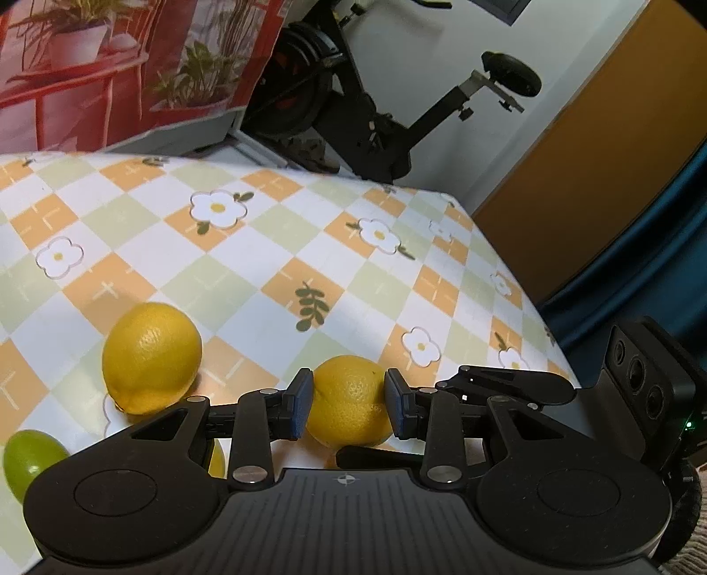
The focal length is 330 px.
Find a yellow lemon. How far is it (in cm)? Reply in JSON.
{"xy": [349, 389], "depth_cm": 15.5}
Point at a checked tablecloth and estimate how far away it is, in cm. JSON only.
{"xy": [274, 230], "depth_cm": 30.2}
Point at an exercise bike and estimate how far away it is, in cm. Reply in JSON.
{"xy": [354, 111], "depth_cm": 101.2}
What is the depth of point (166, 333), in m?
0.15
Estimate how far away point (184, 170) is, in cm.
29.9
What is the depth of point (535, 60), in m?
0.84
